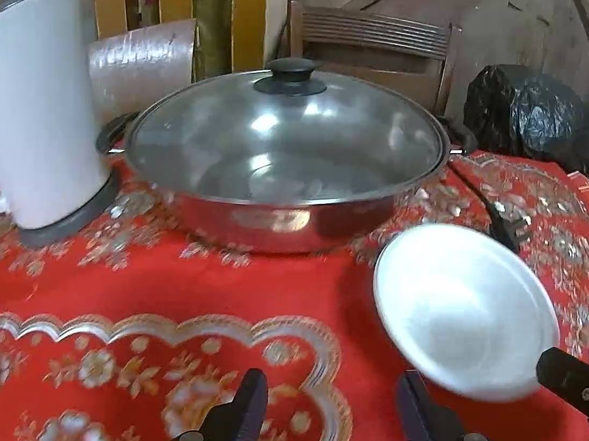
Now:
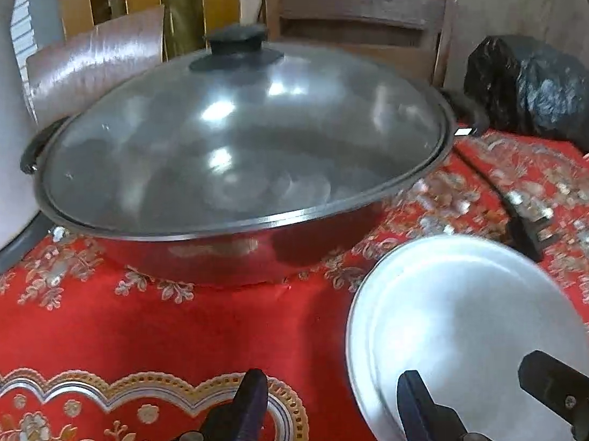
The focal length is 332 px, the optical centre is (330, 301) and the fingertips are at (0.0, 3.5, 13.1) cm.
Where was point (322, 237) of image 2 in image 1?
[349, 220]
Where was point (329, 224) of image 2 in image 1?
[355, 209]
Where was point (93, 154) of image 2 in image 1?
[165, 144]
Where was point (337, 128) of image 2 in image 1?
[360, 145]
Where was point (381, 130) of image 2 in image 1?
[394, 148]
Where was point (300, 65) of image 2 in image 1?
[334, 92]
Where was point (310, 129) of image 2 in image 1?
[339, 144]
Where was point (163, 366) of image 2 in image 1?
[225, 310]
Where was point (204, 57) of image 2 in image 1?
[262, 79]
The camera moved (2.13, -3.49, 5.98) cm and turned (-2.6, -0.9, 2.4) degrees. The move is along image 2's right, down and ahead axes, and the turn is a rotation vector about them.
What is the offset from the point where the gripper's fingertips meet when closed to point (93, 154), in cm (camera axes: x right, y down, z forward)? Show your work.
Same point in image 1: (165, 144)
Lens distortion: too large to triangulate
Estimated depth ≈ 16.8 cm
Right of the camera ≈ -16.3 cm
Down from the camera ≈ -10.1 cm
From the fingertips = (right, down, depth) - fingertips = (-16.3, -10.1, 16.8) - (0.0, 3.5, 13.1) = (-16.3, -13.6, 3.7) cm
Would the fingertips close on that exact spot? no
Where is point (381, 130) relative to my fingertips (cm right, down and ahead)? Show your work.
Same point in image 1: (394, 148)
Lens distortion: too large to triangulate
Estimated depth ≈ 19.9 cm
Right of the camera ≈ 3.4 cm
Down from the camera ≈ -11.4 cm
From the fingertips = (right, down, depth) - fingertips = (3.4, -11.4, 19.9) - (0.0, 3.5, 13.1) = (3.4, -14.9, 6.8) cm
Would the fingertips close on that exact spot? no
